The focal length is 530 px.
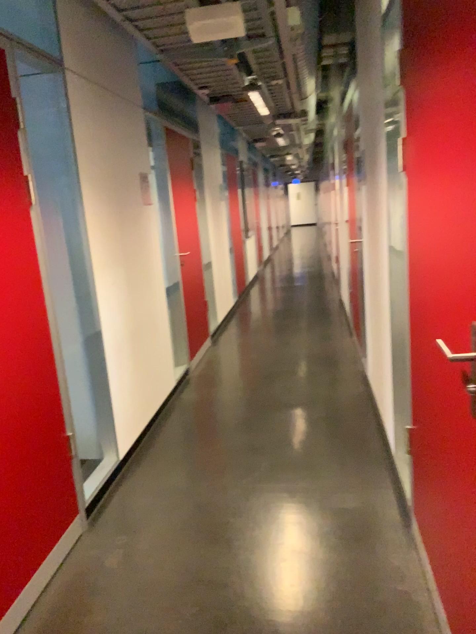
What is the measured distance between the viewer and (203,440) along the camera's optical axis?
3.33 metres

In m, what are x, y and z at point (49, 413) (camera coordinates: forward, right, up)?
(2.22, -0.78, -0.43)

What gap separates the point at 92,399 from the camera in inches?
116

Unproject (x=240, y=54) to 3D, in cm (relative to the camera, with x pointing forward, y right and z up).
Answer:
(310, 2, 150)

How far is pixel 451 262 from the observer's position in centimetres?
137

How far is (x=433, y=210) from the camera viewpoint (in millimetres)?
1532

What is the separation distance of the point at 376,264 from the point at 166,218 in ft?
6.11

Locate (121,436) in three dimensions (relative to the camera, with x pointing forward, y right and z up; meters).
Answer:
(3.08, -0.67, -0.73)

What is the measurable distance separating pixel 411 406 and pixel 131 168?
7.59ft

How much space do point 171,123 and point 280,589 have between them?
3610 mm

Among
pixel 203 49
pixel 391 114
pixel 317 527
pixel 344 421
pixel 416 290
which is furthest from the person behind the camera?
pixel 344 421

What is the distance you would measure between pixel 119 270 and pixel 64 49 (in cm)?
117

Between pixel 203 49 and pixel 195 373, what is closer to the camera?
pixel 203 49

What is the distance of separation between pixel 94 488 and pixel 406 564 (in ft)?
5.13

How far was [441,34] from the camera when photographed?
135 cm

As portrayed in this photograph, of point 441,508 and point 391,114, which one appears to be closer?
point 441,508

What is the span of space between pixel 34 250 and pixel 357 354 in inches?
129

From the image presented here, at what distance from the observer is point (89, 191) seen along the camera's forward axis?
109 inches

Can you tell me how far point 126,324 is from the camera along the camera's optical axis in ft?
10.5

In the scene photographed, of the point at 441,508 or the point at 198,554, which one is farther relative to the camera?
the point at 198,554

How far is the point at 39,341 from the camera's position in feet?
7.11

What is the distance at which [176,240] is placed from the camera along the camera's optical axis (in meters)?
4.48

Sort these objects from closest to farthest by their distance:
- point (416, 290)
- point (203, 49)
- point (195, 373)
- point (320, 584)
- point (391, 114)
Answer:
point (416, 290) → point (320, 584) → point (391, 114) → point (203, 49) → point (195, 373)
